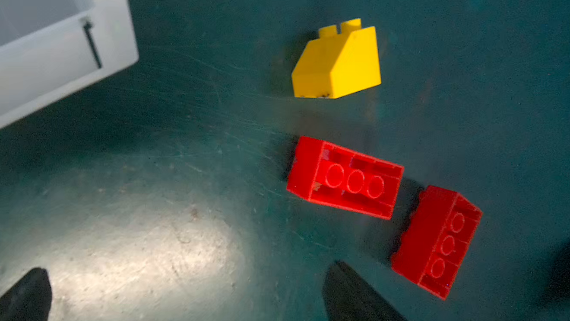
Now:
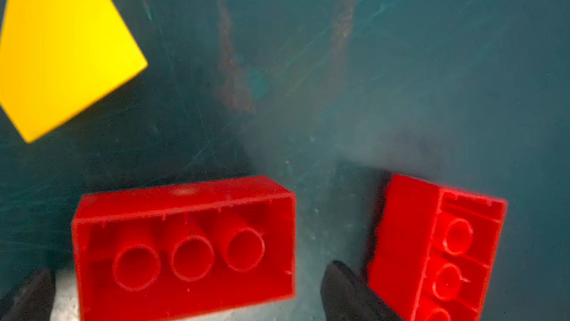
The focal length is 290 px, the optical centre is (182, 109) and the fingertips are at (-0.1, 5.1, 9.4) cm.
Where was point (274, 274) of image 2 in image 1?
[384, 205]
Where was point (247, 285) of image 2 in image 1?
[372, 205]
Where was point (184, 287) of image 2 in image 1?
[348, 194]
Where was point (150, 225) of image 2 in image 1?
[344, 158]
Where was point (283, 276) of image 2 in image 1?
[387, 207]
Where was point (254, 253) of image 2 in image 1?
[378, 190]
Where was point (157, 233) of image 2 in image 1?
[345, 163]
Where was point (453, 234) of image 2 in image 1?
[455, 221]
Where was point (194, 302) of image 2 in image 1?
[349, 203]
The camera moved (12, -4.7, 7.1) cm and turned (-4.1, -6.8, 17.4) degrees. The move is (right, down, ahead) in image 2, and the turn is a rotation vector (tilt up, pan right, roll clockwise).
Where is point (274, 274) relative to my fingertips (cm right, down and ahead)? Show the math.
In image 1: (384, 205)
Lens distortion: small
With the camera's turn undone = (384, 205) rotated by (4.1, 6.8, -17.4) degrees = (455, 116)
Shift in x = 455 − 274 = 181 px
Pixels from centre = 455 − 182 = 273 px
Depth = (focal length × move right − pixels from centre × move ahead) / shift = (290 × 12 − 273 × 7.1) / 181 = (3480 − 1938.3) / 181 = 1541.7 / 181 = 8.5 cm
Right of the camera ≈ 2.7 cm
Down from the camera ≈ 4.5 cm
Offset = (right, down, depth) − fingertips = (2.7, 4.5, 8.5) − (-0.1, 5.1, 9.4) = (2.8, -0.6, -0.9) cm
Would closing now pinch that exact spot? maybe
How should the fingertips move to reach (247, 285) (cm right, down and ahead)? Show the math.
In image 1: (372, 205)
Lens distortion: small
With the camera's turn undone = (372, 205) rotated by (4.1, 6.8, -17.4) degrees = (441, 120)
Shift in x = 441 − 247 = 194 px
Pixels from centre = 441 − 182 = 259 px
Depth = (focal length × move right − pixels from centre × move ahead) / shift = (290 × 12 − 259 × 7.1) / 194 = (3480 − 1838.9) / 194 = 1641.1 / 194 = 8.5 cm
Right of the camera ≈ 1.9 cm
Down from the camera ≈ 4.7 cm
Offset = (right, down, depth) − fingertips = (1.9, 4.7, 8.5) − (-0.1, 5.1, 9.4) = (2.0, -0.4, -0.9) cm
Would closing now pinch that exact spot? yes
